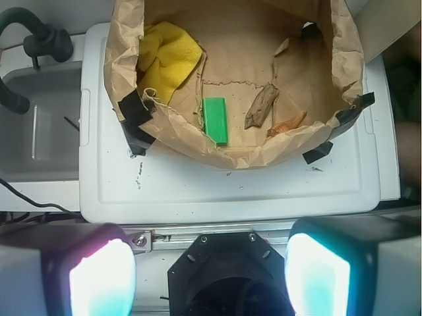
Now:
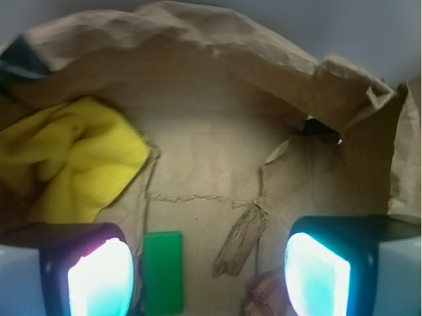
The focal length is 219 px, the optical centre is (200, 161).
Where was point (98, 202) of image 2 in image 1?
[174, 83]
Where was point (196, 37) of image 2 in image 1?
out of view
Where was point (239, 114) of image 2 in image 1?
[257, 28]
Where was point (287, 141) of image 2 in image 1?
[287, 39]
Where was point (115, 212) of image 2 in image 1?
[183, 91]
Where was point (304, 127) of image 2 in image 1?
[301, 34]
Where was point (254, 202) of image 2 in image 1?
[269, 83]
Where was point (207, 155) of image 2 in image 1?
[237, 56]
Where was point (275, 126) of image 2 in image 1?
[281, 35]
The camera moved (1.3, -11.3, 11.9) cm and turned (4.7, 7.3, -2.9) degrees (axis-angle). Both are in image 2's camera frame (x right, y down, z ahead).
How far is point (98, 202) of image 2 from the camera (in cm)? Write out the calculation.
In image 1: (174, 83)
Lens distortion: small
Corrected for the turn = (174, 83) rotated by (-4.7, -7.3, 2.9) degrees = (150, 99)
Disparity in y = 99 − 202 = -103 px
Pixels from centre = 99 − 161 = -62 px
Depth = (focal length × move down − pixels from centre × move ahead) ÷ disparity = (219 × (-11.3) − (-62) × 11.9) ÷ (-103) = (-2474.7 − (-737.8)) ÷ (-103) = -1736.9 ÷ (-103) = 16.9 cm
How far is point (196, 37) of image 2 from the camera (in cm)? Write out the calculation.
In image 1: out of view, so can't triangulate
Depth ≈ 11.1 cm
